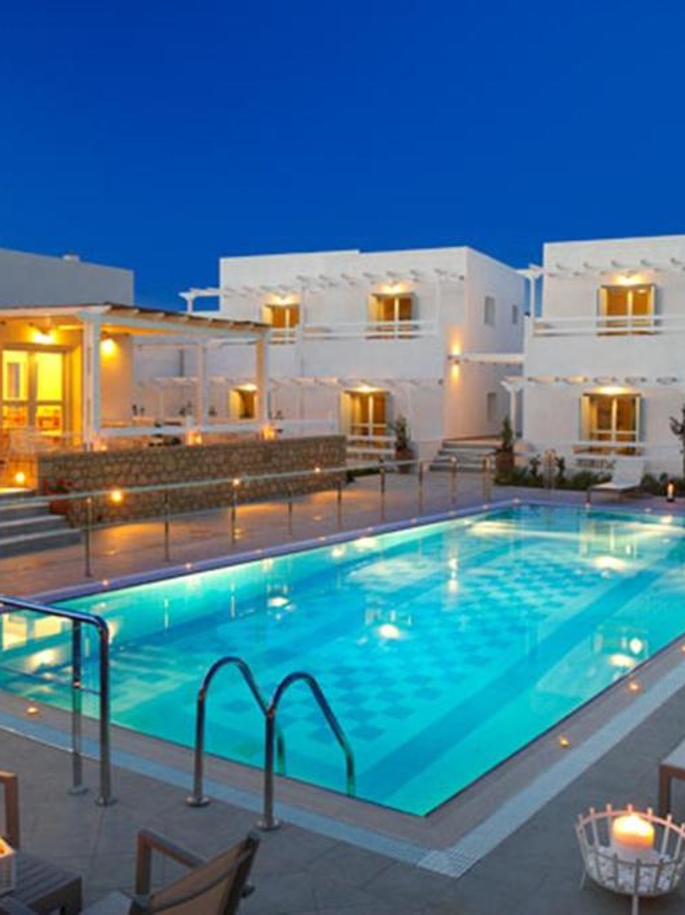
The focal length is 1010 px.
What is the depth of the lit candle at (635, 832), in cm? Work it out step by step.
Edges: (632, 811), (632, 858)
Actual span ≈ 19.8 cm
Span in pixels = 858 − 811 = 47 px
Distance = focal length × actual span / span in pixels = 1010 × 19.8 / 47 = 425.5 cm
